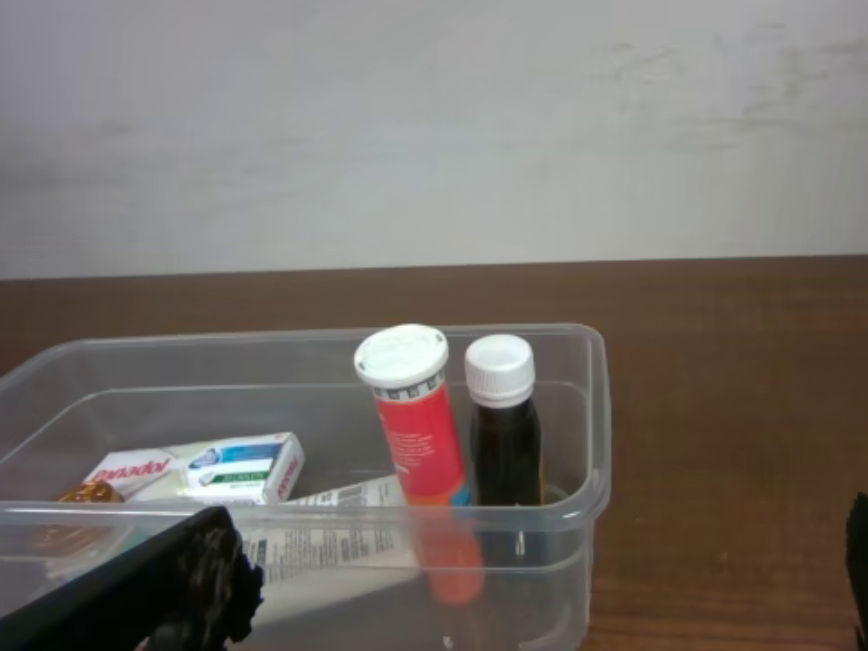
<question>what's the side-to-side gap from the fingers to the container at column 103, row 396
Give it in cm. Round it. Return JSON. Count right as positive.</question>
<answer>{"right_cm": -26}</answer>
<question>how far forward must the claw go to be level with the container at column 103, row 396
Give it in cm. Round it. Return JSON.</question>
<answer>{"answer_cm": 24}</answer>
